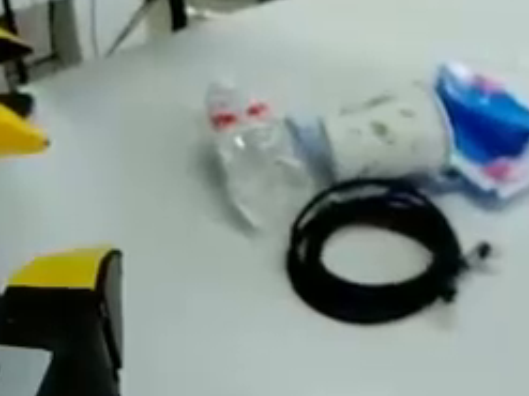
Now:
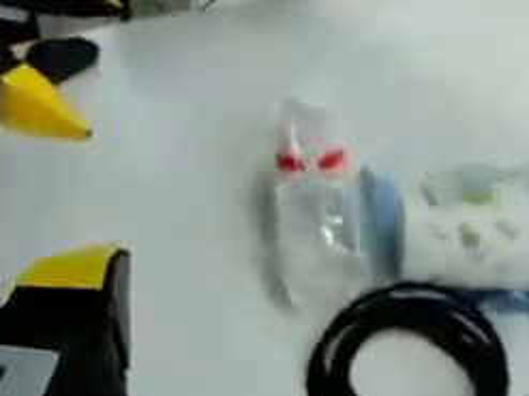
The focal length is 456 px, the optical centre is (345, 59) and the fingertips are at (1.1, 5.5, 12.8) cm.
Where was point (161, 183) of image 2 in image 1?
[118, 176]
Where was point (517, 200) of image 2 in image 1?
[412, 94]
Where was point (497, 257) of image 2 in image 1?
[407, 138]
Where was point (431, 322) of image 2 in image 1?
[378, 214]
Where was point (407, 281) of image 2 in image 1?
[343, 180]
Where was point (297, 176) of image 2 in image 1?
[232, 129]
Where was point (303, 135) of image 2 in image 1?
[229, 101]
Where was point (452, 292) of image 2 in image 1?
[386, 182]
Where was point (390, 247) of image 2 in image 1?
[323, 163]
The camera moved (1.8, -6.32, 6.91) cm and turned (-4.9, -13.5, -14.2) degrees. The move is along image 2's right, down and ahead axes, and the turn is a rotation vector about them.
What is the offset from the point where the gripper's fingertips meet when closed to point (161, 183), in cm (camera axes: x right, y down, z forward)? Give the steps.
Same point in image 1: (118, 176)
Lens distortion: large, but it has little effect on this depth
Without the rotation = (118, 176) rotated by (4.9, 13.5, 14.2) degrees = (227, 87)
Parallax in y = 87 - 183 = -96 px
Pixels from centre = 87 - 59 = 28 px
Depth = (focal length × move down - pixels from centre × move ahead) / parallax = (456 × (-6.32) - 28 × 6.91) / (-96) = (-2881.92 - 193.48) / (-96) = -3075.4 / (-96) = 32.0 cm
Right of the camera ≈ -14.1 cm
Down from the camera ≈ 9.5 cm
From the fingertips = (right, down, depth) - fingertips = (-14.1, 9.5, 32.0) - (1.1, 5.5, 12.8) = (-15.2, 4.0, 19.2) cm
Between the fingers? no
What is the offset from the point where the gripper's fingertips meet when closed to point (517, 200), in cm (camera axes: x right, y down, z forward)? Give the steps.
Same point in image 1: (412, 94)
Lens distortion: too large to triangulate
Depth by eye ≈ 23.9 cm
Right of the camera ≈ 9.8 cm
Down from the camera ≈ 8.1 cm
From the fingertips = (right, down, depth) - fingertips = (9.8, 8.1, 23.9) - (1.1, 5.5, 12.8) = (8.7, 2.6, 11.1) cm
Between the fingers? no
